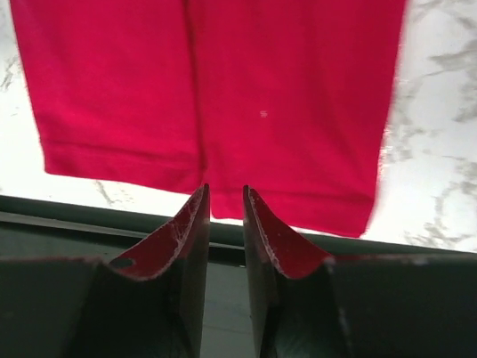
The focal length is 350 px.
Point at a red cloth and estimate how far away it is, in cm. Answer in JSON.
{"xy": [226, 61], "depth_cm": 18.8}
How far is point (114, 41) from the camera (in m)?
0.202
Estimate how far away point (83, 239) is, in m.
0.287
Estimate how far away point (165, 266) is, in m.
0.071
